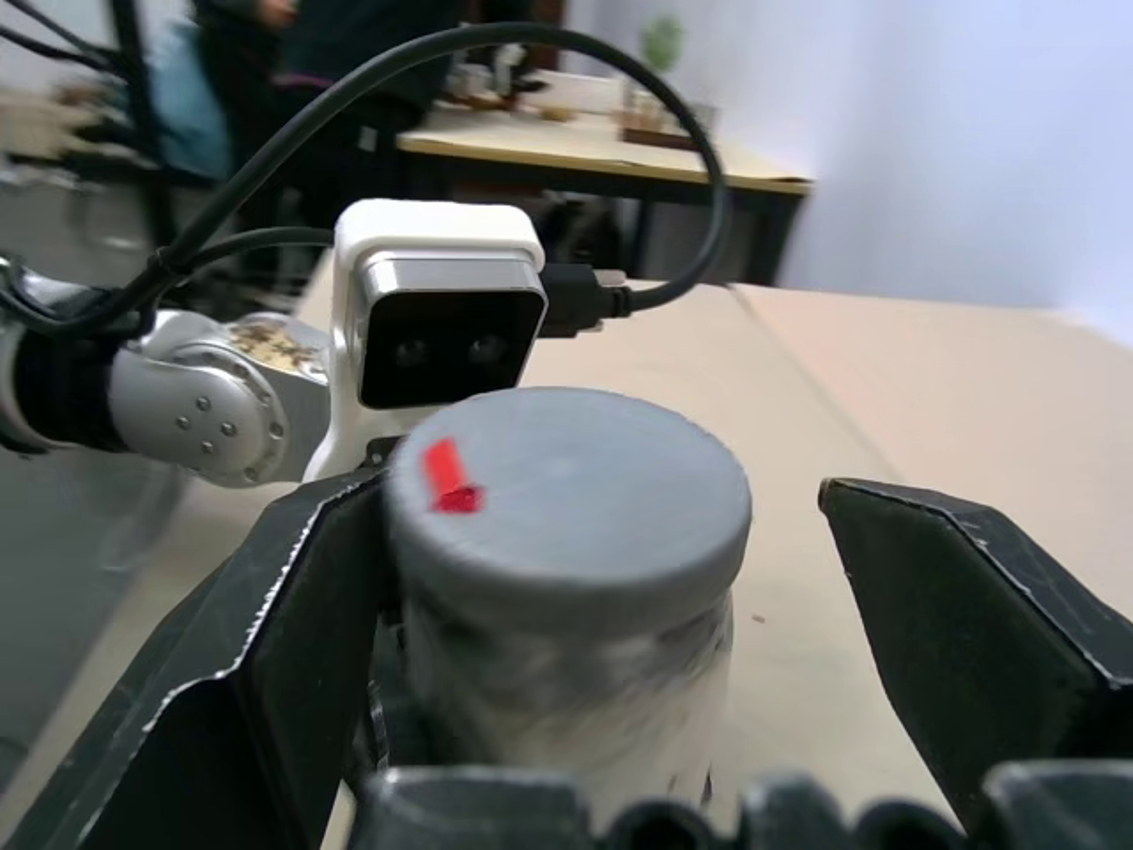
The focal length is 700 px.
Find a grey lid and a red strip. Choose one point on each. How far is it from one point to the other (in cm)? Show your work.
Grey lid: pixel (608, 530), depth ≈ 8.1 cm
Red strip: pixel (454, 494), depth ≈ 8.3 cm
Gap in the image plane ≈ 1.9 cm
Depth gap = 8.3 - 8.1 = 0.2 cm
Straight-line distance = sqrt(gap in the image plane^2 + depth gap^2) = sqrt(1.9^2 + 0.2^2) = 1.9 cm
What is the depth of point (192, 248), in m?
0.19
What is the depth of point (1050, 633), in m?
0.06
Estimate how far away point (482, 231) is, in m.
0.16
